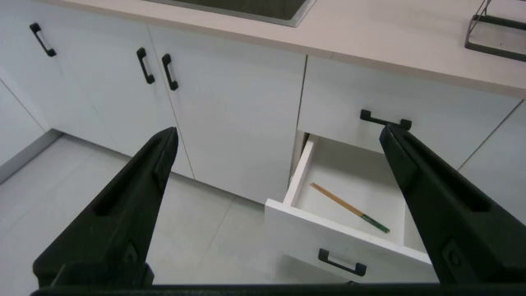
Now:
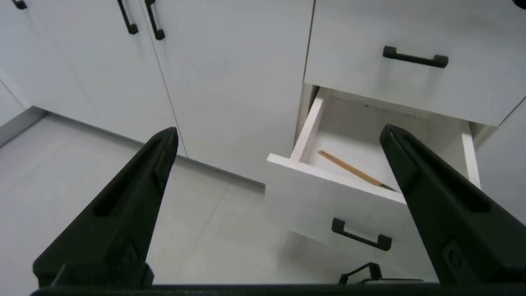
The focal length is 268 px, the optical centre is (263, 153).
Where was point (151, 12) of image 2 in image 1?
[168, 70]
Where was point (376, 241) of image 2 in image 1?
[353, 268]
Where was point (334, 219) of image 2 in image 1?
[320, 249]
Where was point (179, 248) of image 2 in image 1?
[188, 262]
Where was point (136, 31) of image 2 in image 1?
[152, 81]
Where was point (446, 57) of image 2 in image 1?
[410, 122]
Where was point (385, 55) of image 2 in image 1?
[361, 117]
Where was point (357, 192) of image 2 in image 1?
[336, 233]
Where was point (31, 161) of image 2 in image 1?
[52, 180]
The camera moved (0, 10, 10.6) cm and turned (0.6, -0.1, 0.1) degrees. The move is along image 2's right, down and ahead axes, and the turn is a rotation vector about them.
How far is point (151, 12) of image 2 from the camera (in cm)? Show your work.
In image 1: (168, 70)
Lens distortion: small
Corrected for the turn = (168, 70) rotated by (-0.6, 0.1, -0.1) degrees = (169, 73)
Disparity in y = 73 − 12 = 61 px
Pixels from centre = 73 − 153 = -80 px
Depth = (focal length × move down − pixels from centre × move ahead) / disparity = (268 × 10 − (-80) × 10.6) / 61 = (2680 − (-848)) / 61 = 3528 / 61 = 57.8 cm
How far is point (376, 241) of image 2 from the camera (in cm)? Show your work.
In image 1: (353, 268)
Lens distortion: small
Corrected for the turn = (353, 268) rotated by (-0.6, 0.1, -0.1) degrees = (354, 271)
Disparity in y = 271 − 241 = 30 px
Pixels from centre = 271 − 153 = 118 px
Depth = (focal length × move down − pixels from centre × move ahead) / disparity = (268 × 10 − 118 × 10.6) / 30 = (2680 − 1250.8) / 30 = 1429.2 / 30 = 47.6 cm
